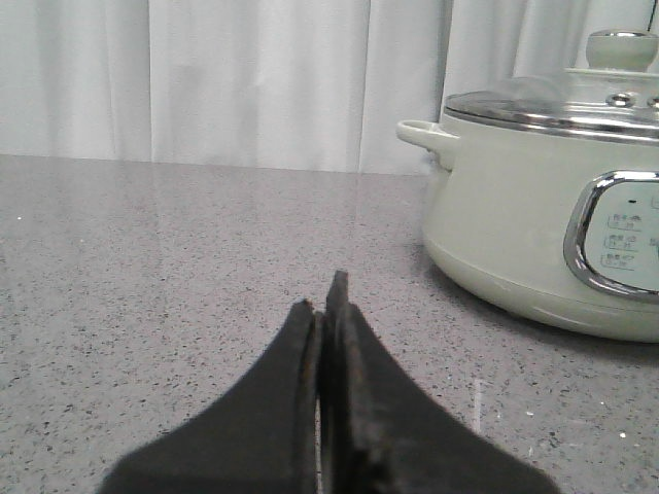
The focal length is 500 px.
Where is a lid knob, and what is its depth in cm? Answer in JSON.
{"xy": [620, 46], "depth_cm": 35.0}
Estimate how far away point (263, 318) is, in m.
0.338
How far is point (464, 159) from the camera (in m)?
0.346
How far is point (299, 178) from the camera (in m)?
0.736
